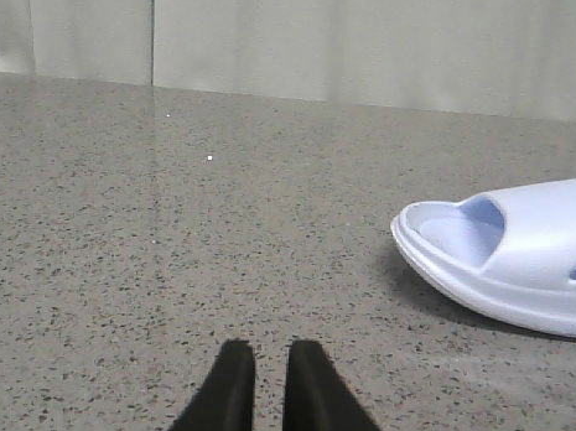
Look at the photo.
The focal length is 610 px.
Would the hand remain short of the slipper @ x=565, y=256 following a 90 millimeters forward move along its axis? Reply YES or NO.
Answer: YES
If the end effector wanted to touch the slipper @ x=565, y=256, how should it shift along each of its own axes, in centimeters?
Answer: right by 13 centimeters; down by 4 centimeters; forward by 14 centimeters
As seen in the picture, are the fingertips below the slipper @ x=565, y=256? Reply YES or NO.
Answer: YES
